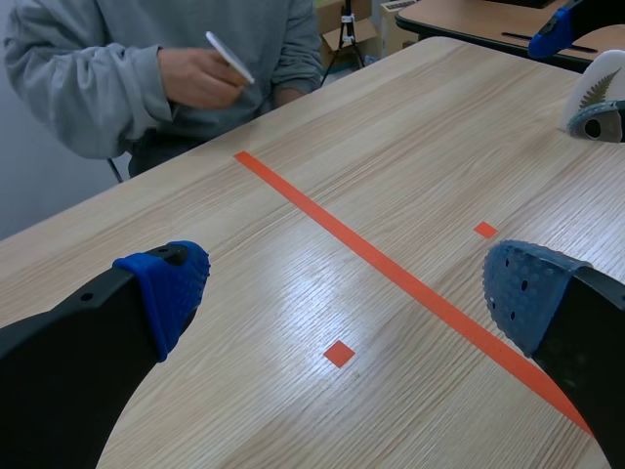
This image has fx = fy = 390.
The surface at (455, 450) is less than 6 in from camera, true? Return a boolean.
false
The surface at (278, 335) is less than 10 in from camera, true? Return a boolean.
false
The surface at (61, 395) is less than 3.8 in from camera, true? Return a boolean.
true
